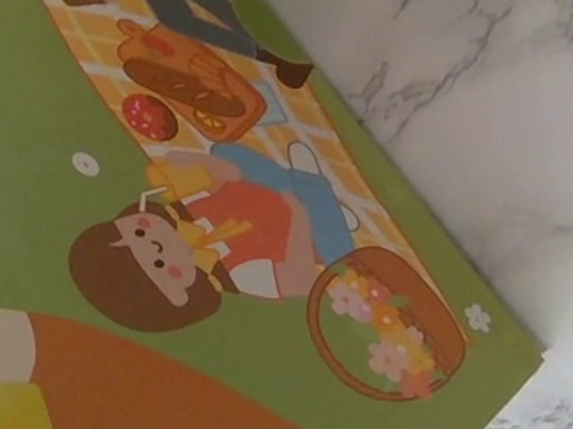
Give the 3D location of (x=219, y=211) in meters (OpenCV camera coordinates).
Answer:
(-0.015, -0.001, 0.163)

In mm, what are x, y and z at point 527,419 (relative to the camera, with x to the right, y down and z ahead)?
(71, 60, 202)

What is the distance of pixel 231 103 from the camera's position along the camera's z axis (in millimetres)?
188

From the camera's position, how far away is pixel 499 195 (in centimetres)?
18.9

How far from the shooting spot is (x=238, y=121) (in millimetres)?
185

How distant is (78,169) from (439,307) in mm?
93

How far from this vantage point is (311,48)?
22.0 centimetres

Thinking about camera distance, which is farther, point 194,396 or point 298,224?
point 298,224

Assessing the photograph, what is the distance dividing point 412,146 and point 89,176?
9.4 centimetres

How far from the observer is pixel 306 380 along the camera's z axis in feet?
0.471

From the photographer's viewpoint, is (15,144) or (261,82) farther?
(261,82)

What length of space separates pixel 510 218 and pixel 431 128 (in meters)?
0.034

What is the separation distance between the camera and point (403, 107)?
0.203 meters

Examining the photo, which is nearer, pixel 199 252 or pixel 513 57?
pixel 199 252

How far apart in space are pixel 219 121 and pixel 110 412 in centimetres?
8.3

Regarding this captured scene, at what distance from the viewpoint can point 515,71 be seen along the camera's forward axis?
175 millimetres

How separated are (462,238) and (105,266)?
10.3 cm

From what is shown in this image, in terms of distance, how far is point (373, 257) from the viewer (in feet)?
0.585

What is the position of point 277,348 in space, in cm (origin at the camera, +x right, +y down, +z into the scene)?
(-0.1, 2.7, 14.5)

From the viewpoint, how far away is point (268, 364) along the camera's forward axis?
0.142 metres

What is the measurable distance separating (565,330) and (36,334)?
133mm

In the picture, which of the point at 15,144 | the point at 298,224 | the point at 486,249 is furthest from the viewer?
the point at 486,249

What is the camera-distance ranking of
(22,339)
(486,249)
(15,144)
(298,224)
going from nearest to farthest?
(22,339) < (15,144) < (298,224) < (486,249)
